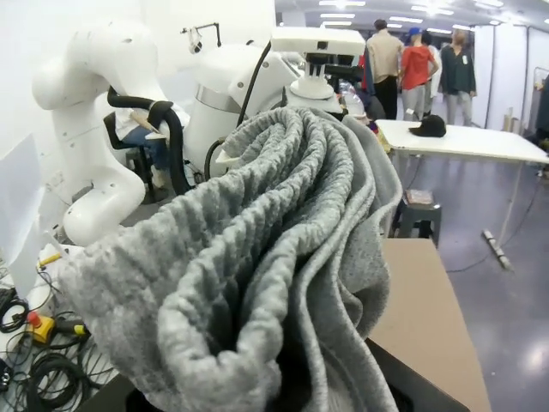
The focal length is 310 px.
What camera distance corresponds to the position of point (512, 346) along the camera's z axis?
1.265 meters

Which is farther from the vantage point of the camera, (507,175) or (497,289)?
(507,175)

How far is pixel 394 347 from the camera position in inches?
20.91

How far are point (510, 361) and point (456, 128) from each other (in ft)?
5.110

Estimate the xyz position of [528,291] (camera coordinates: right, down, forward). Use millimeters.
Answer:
(1728, 518, 1560)

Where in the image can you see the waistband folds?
[258,258]

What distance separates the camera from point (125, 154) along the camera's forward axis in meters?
3.458

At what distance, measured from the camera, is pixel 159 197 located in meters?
3.149

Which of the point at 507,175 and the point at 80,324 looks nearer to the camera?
the point at 80,324

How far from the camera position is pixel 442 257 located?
2020 millimetres

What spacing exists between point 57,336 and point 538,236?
3251 mm

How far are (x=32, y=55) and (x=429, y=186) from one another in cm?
413.9

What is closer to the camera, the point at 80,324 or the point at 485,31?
the point at 80,324

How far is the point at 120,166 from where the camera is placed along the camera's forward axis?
71.5 centimetres

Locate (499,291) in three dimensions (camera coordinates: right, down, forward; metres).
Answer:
(1.486, 0.503, 1.633)

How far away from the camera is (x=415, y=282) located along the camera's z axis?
2.210 ft

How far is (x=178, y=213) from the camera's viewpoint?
78mm

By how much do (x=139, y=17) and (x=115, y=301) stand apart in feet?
14.963
